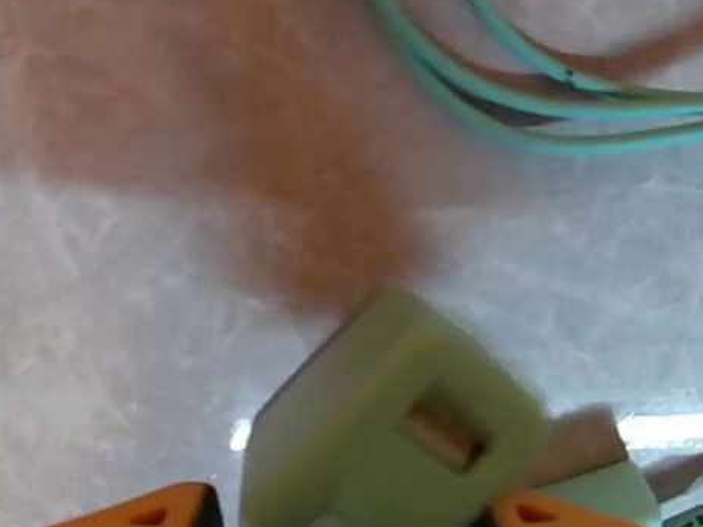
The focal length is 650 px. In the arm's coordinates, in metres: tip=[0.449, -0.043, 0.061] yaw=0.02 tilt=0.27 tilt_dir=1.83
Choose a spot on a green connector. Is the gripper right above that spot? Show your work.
Green connector: at (384, 447)
Where the gripper would land: (346, 496)
Gap right in the image ≈ 0.005 m
Gap up in the image ≈ 0.014 m
Image right, in the arm's axes = (cos(yaw), sin(yaw)) = (cos(0.02), sin(0.02)) = (1.000, 0.020)
Image up, in the arm's axes = (-sin(yaw), cos(yaw)) = (-0.020, 1.000)
Move = gap right × image right + gap up × image up = 0.005 × (1.000, 0.020) + 0.014 × (-0.020, 1.000) = (0.005, 0.014) m
Goal = tip + move = (0.449, -0.043) + (0.005, 0.014) = (0.454, -0.029) m
Length of the move = √(0.005² + 0.014²) = 0.015 m
Lined up (within 0.02 m)? 0.015 < 0.02, so yes
